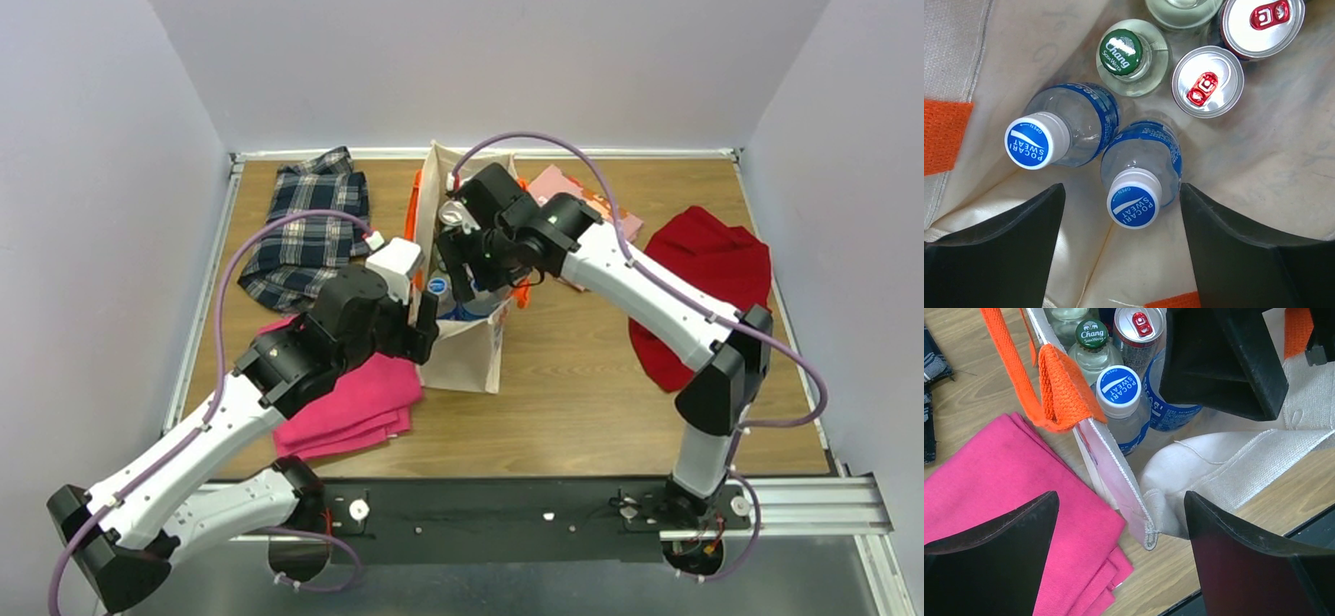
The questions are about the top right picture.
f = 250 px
<question>whats the distance to the green-capped Chang bottle located at 1124,52 from the gripper fingers</question>
<answer>around 8.2 cm</answer>
